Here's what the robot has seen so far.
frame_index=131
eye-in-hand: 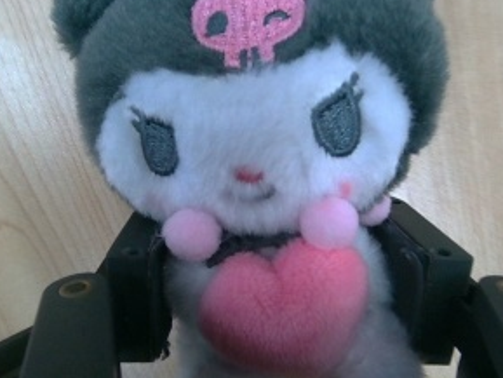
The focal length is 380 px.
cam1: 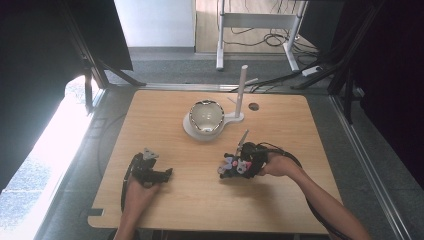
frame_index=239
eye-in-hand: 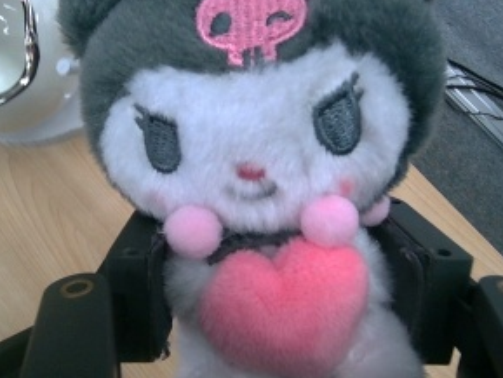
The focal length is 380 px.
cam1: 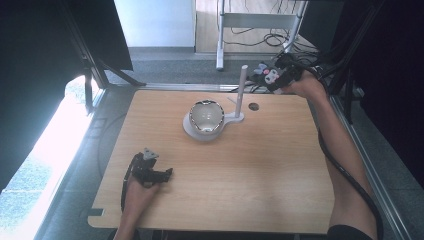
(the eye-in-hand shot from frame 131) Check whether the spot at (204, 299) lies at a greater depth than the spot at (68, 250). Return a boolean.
False

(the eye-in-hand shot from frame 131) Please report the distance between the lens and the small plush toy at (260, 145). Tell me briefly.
Its depth is about 6.8 centimetres.

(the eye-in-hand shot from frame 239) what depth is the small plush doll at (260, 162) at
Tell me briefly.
Estimated at 7.2 centimetres.

